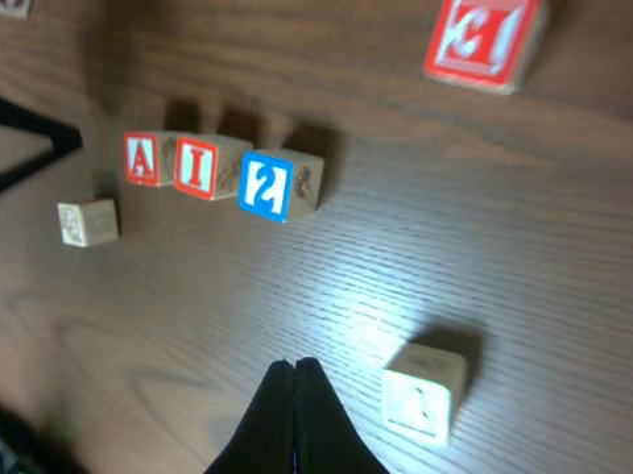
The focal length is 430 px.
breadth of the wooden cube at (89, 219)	4 centimeters
